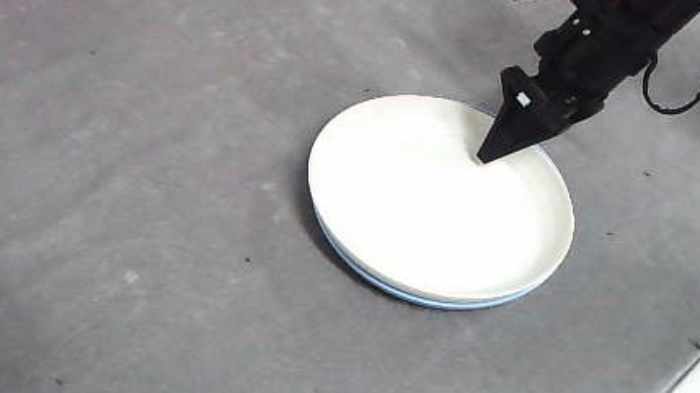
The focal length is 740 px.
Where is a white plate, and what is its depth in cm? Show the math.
Pixel: (452, 232)
Endpoints: (324, 130), (549, 275)
Size in the image = √((549 − 324)² + (275 − 130)²) = 268 px
Actual size ≈ 20.1 cm
Depth = focal length × actual size / size in the image = 740 × 20.1 / 268 = 55.5 cm
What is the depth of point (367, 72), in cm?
65.6
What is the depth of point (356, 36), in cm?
67.8
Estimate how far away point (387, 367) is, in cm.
49.5
